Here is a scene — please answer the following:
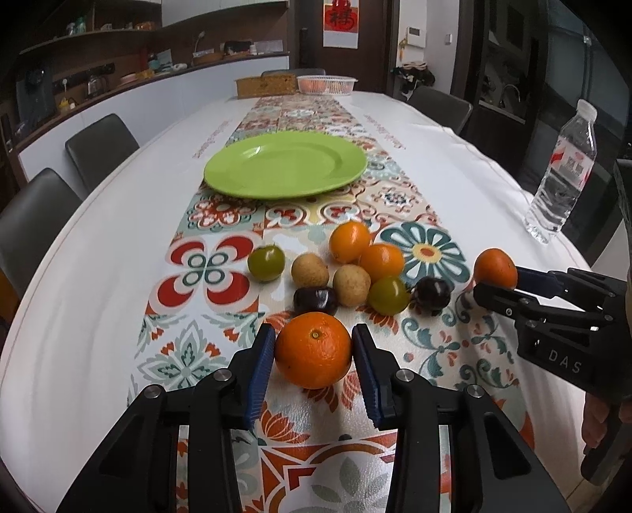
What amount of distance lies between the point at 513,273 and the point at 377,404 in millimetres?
152

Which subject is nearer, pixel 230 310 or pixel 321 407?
pixel 321 407

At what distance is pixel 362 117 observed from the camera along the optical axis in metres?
0.547

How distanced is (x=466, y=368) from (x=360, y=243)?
0.124 metres

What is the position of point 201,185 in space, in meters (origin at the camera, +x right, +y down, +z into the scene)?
(-0.153, -0.113, 0.294)

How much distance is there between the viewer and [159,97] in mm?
1066

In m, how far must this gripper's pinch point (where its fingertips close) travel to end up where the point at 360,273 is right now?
0.053

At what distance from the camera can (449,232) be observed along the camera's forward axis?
0.756ft

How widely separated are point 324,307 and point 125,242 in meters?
0.244

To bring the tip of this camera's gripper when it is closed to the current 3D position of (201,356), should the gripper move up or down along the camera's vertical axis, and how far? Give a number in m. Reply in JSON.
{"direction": "down", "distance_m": 0.025}

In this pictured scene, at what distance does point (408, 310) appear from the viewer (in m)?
0.169

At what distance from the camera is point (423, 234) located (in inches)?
8.91

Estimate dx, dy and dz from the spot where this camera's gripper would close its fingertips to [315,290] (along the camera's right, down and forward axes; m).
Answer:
(0.002, -0.020, 0.025)

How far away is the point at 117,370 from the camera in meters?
0.128

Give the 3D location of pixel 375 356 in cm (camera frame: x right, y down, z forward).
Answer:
(2.4, 3.4, 8.7)

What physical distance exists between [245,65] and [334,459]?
212.9cm

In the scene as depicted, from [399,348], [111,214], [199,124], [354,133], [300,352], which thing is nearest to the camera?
[300,352]

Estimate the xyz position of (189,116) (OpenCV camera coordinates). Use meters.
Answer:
(-0.453, -0.554, 0.676)

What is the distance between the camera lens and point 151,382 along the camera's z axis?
0.416ft

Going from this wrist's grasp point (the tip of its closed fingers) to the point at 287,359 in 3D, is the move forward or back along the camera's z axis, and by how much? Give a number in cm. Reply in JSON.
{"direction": "back", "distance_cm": 2.6}

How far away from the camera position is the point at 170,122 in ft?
4.172

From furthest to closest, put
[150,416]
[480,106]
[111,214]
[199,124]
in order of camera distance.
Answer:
[480,106] > [199,124] > [111,214] > [150,416]

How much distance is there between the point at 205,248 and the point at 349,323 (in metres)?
0.146

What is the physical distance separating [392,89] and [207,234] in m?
2.435

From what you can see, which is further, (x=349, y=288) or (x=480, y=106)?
(x=480, y=106)

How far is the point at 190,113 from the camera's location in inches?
28.35
